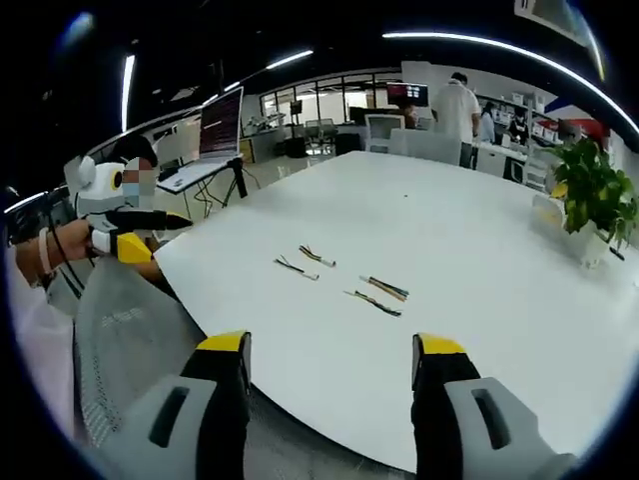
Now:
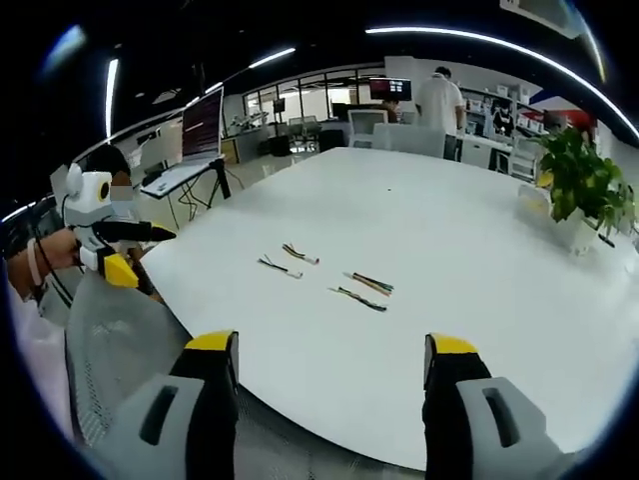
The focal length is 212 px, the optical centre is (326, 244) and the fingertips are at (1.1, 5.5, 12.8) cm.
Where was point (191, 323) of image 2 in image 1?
[205, 322]
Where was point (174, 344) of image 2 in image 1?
[186, 341]
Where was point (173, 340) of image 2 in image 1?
[185, 337]
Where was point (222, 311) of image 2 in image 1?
[236, 309]
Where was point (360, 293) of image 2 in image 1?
[376, 297]
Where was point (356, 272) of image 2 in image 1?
[372, 277]
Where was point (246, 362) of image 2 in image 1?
[256, 361]
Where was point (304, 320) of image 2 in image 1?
[318, 322]
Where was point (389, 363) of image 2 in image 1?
[402, 368]
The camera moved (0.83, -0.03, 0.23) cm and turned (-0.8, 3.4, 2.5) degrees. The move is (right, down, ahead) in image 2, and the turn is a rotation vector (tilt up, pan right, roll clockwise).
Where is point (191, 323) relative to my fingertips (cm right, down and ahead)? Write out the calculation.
Same point in image 1: (205, 322)
Lens distortion: too large to triangulate
Depth ≈ 26.3 cm
Right of the camera ≈ -21.1 cm
Down from the camera ≈ 12.4 cm
From the fingertips = (right, down, depth) - fingertips = (-21.1, 12.4, 26.3) - (1.1, 5.5, 12.8) = (-22.2, 6.9, 13.5) cm
If I closed now, would that point be between the fingertips? no
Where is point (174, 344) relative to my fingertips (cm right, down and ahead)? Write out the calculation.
Same point in image 1: (186, 341)
Lens distortion: too large to triangulate
Depth ≈ 21.5 cm
Right of the camera ≈ -21.5 cm
Down from the camera ≈ 14.1 cm
From the fingertips = (right, down, depth) - fingertips = (-21.5, 14.1, 21.5) - (1.1, 5.5, 12.8) = (-22.6, 8.6, 8.7) cm
If I closed now, would that point be between the fingertips? no
